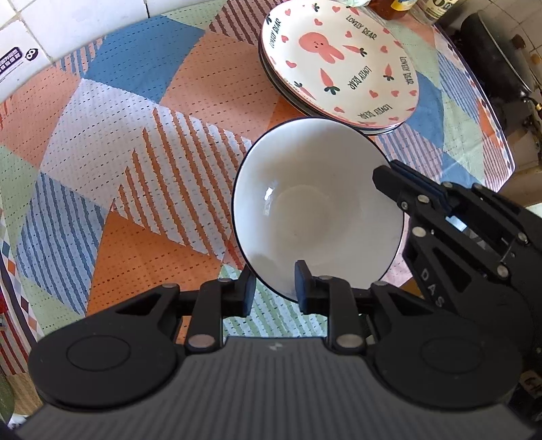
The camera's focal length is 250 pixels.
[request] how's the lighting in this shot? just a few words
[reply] bright and fairly even
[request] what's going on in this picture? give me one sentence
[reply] a black gripper is at a white bowl with a dark rim on a colorful patchwork-patterned cloth, with a stack of plates decorated with red shapes just behind it.
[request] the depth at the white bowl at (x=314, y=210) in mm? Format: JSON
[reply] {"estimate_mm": 191}
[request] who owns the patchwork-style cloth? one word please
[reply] unknown
